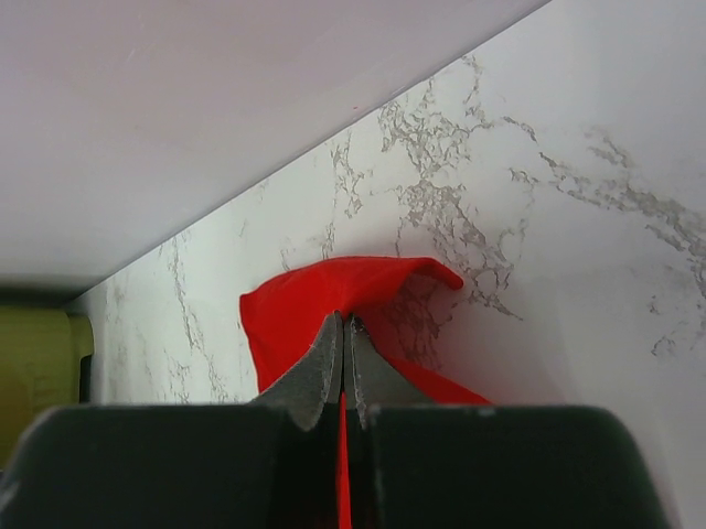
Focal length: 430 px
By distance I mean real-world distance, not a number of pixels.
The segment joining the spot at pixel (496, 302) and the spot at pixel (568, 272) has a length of 2.8 centimeters.
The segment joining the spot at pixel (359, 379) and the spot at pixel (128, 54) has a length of 15.0 centimeters.
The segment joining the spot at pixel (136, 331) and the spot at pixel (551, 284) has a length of 41.2 centimeters.
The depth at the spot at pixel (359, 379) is 9.0 centimeters.
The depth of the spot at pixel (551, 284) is 14.9 centimeters.
